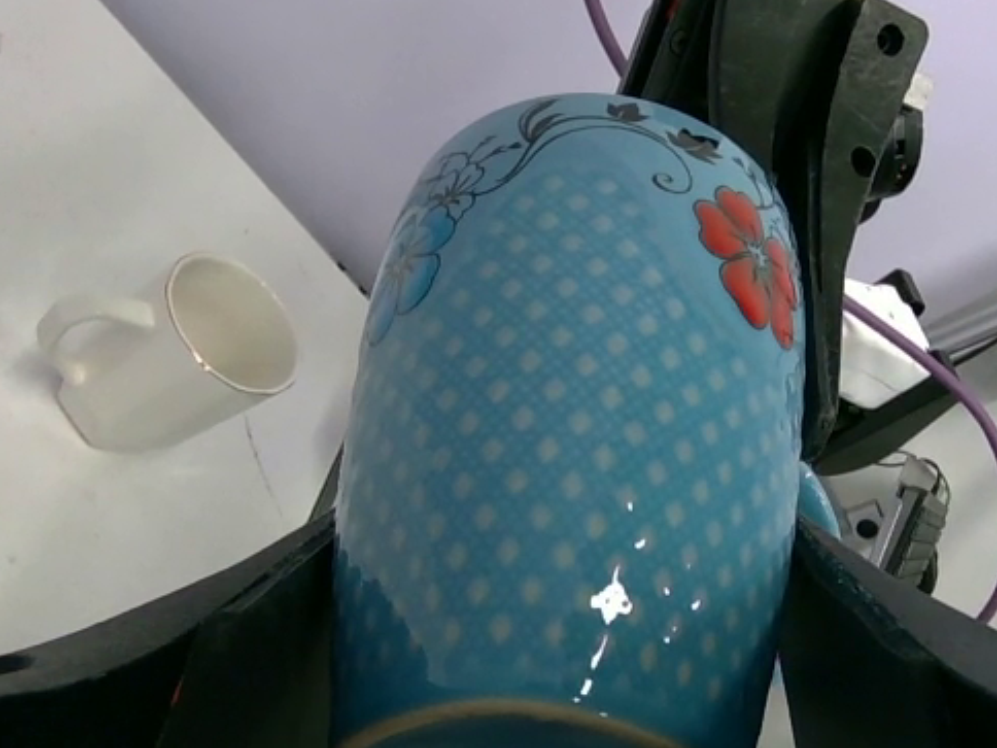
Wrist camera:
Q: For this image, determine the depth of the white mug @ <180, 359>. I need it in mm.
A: 397 mm.
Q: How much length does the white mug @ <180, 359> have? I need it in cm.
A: 12.6 cm.
